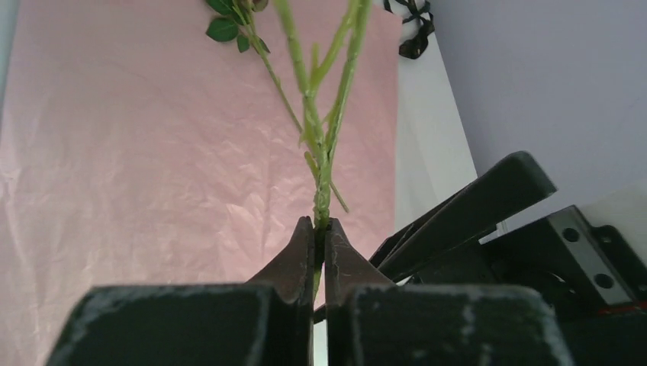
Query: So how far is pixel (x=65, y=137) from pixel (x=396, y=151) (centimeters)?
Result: 50.2 centimetres.
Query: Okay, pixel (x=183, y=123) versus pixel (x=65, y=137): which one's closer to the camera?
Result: Pixel (x=65, y=137).
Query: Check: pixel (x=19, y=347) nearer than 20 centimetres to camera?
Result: No.
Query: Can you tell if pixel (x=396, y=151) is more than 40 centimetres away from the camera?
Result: Yes.
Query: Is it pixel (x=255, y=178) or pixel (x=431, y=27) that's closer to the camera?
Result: Pixel (x=255, y=178).
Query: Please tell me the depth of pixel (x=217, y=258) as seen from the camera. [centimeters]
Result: 39.3 centimetres.
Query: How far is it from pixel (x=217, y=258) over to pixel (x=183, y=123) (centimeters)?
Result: 16.3 centimetres.
